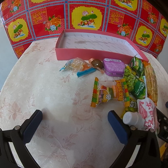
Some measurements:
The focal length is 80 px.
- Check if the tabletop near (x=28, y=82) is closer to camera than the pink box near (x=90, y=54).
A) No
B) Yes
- B)
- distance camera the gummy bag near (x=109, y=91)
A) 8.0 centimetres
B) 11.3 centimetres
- B)
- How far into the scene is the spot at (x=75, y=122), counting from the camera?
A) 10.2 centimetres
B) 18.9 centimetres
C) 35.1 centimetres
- A)
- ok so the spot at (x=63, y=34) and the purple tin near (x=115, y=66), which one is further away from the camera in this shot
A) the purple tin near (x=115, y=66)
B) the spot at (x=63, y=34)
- B)
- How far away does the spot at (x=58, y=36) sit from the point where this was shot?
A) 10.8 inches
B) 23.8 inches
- A)
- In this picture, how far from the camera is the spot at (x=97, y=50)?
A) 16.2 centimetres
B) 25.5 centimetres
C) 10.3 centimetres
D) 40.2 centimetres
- A)
